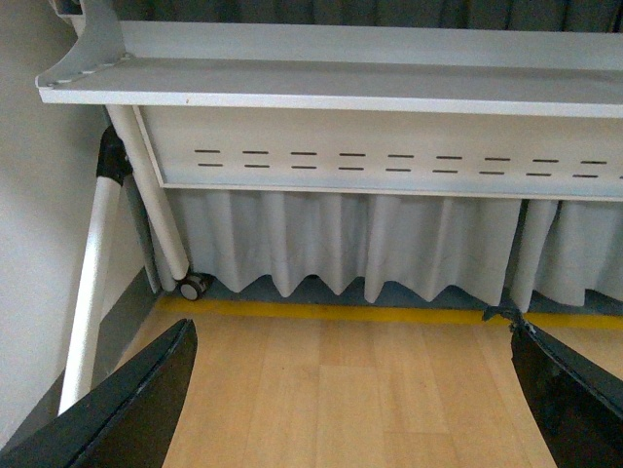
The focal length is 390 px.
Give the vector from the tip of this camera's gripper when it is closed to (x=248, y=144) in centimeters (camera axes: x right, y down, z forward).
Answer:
(-12.5, -19.7, 62.1)

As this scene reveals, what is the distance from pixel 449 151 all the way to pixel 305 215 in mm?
321

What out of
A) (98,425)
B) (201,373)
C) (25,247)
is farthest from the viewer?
(201,373)

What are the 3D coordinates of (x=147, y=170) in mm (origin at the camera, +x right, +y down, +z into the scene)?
(-310, -131, 733)

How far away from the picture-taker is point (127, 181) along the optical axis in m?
0.818

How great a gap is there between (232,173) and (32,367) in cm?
45.3

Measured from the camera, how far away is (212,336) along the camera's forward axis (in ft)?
2.729

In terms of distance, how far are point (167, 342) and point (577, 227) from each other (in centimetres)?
89.4

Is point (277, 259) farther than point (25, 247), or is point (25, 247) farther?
point (277, 259)

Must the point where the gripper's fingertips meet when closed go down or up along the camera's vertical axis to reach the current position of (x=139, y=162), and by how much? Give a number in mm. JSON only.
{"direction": "up", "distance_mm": 163}

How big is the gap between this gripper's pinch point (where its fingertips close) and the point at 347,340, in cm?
76.6

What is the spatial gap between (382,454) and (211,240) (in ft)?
1.833

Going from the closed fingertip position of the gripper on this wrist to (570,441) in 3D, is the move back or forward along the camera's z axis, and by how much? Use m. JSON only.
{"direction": "back", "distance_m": 0.023}

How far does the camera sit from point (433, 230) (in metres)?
0.840

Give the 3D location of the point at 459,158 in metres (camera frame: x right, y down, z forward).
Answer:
(0.279, -0.152, 0.727)

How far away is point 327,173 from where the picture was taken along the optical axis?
758 mm

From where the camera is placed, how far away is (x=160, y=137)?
70.0 cm

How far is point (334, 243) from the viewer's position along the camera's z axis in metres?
0.855

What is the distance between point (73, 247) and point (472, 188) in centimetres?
76.8

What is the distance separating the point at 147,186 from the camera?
2.466 ft

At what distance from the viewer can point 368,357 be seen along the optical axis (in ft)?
2.646

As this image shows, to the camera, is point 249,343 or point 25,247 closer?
point 25,247

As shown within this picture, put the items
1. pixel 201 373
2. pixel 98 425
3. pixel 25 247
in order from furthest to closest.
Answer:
pixel 201 373 → pixel 25 247 → pixel 98 425

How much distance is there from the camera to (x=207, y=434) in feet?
2.203

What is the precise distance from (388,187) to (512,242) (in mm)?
309

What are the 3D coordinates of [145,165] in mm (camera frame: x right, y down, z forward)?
(-310, -139, 724)

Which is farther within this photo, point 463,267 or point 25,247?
point 463,267
